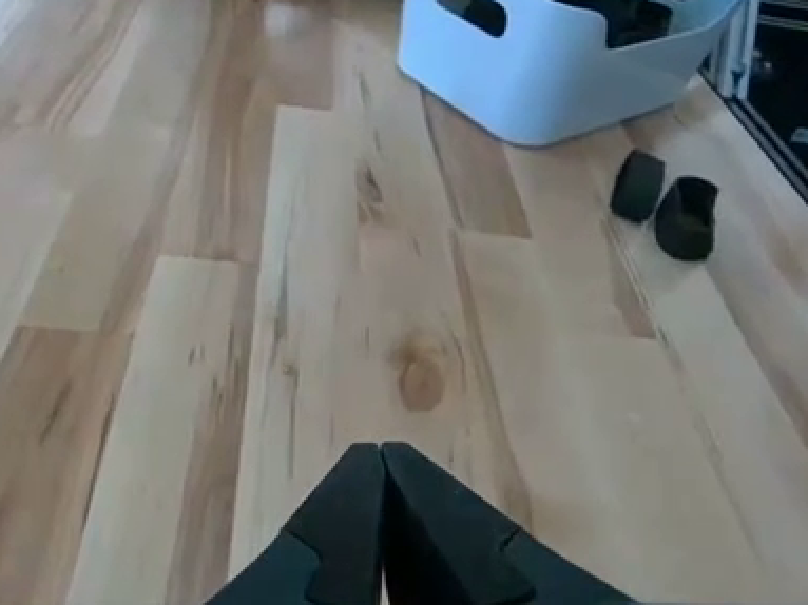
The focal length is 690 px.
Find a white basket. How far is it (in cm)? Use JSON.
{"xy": [541, 85], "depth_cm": 36.7}
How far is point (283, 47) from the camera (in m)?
0.446
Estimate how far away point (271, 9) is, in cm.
48.3
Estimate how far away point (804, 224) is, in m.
0.382
